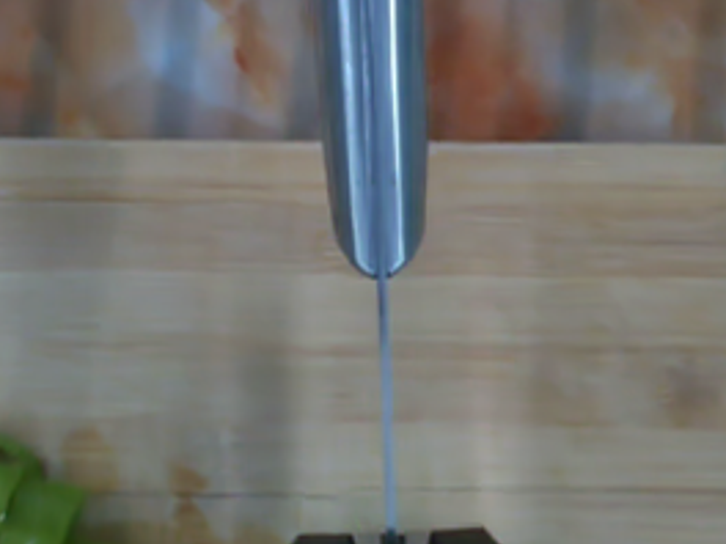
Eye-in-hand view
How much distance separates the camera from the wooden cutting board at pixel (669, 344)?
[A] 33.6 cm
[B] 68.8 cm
[A]
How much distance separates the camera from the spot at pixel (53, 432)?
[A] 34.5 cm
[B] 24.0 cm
[A]
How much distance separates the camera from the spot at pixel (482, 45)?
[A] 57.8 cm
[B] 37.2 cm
[B]
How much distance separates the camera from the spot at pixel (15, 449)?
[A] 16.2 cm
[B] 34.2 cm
[B]
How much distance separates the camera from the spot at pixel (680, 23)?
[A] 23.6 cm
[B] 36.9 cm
[B]
